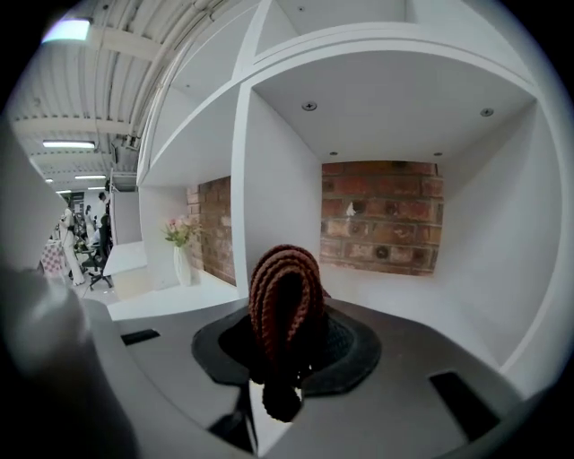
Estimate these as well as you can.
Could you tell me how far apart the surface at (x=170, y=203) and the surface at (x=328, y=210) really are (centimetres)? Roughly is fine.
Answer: 72 centimetres
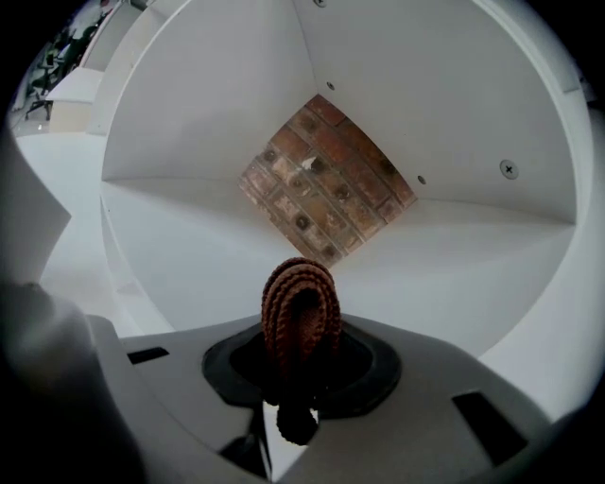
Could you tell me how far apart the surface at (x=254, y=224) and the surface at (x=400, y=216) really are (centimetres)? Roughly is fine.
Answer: 25 centimetres
